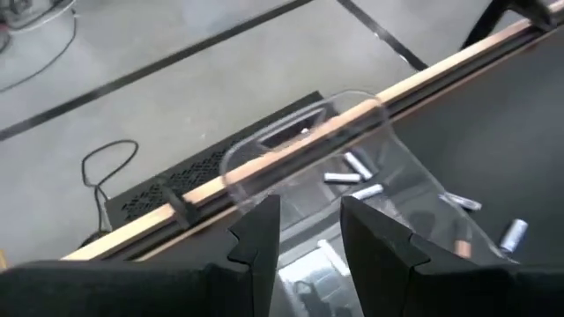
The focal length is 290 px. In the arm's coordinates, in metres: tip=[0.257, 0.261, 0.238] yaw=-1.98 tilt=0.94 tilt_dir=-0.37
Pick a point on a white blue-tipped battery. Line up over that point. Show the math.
White blue-tipped battery: pixel (374, 189)
Spot straight below the gripper: (306, 300)
Offset right in the image ≈ 0.086 m
Offset up in the image ≈ 0.117 m
Image right, in the arm's axes = (cos(yaw), sin(yaw)) = (cos(-1.98), sin(-1.98)) = (-0.398, -0.917)
Image up, in the arm's axes = (-sin(yaw), cos(yaw)) = (0.917, -0.398)
Move = offset right * image right + offset up * image up = 0.086 * (-0.398, -0.917) + 0.117 * (0.917, -0.398) = (0.073, -0.125) m
New position = tip + move = (0.257, 0.261) + (0.073, -0.125) = (0.330, 0.136) m
Length of the move = sqrt(0.073^2 + (-0.125)^2) = 0.145 m
Lined up before the move (within 0.02 m)? 0.145 >= 0.02, so no
